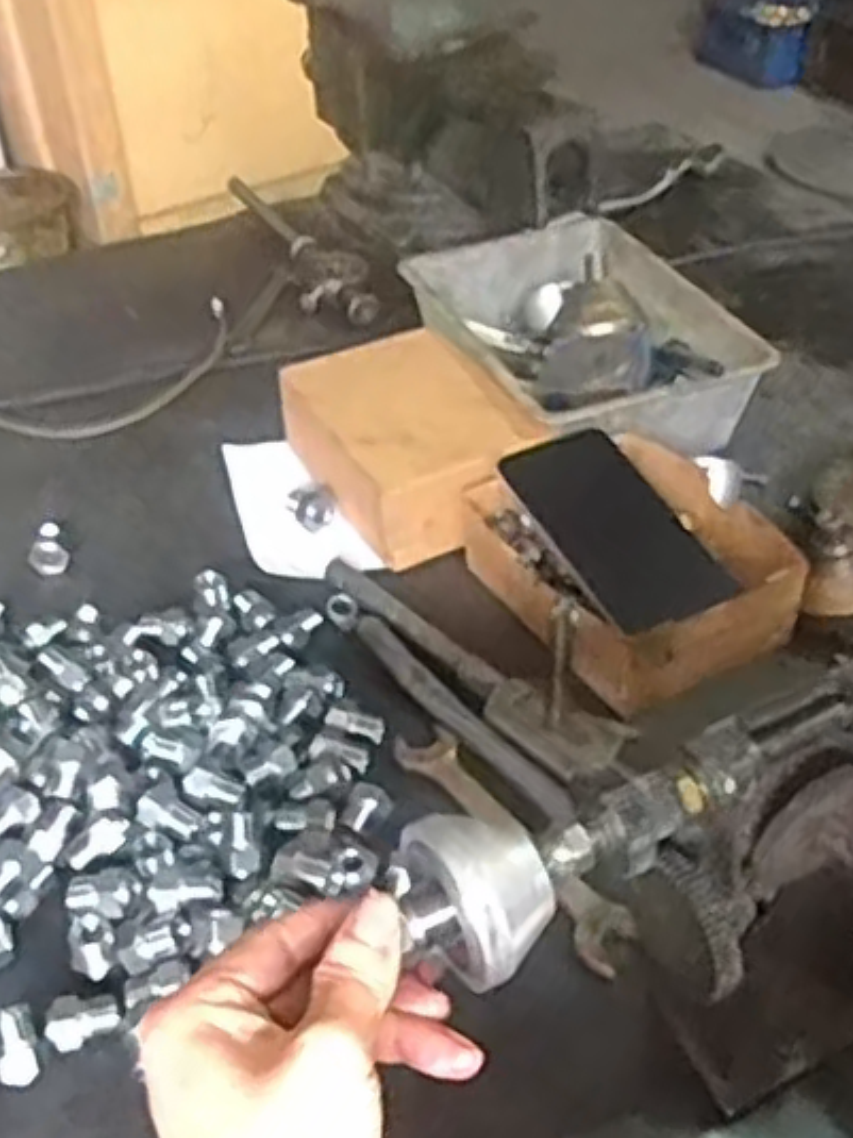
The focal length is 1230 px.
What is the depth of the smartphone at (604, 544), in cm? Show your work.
Opposite edges: (533, 445), (688, 618)
Physical size parallel to the image plane ≈ 13.7 cm
Size in the image = √((688 − 533)² + (618 − 445)²) = 232 px
Depth = focal length × physical size / size in the image = 1230 × 13.7 / 232 = 72.6 cm
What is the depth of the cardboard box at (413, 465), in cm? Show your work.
Opposite edges: (278, 374), (463, 542)
Physical size parallel to the image plane ≈ 16.3 cm
Size in the image = √((463 − 278)² + (542 − 374)²) = 250 px
Depth = focal length × physical size / size in the image = 1230 × 16.3 / 250 = 80.2 cm
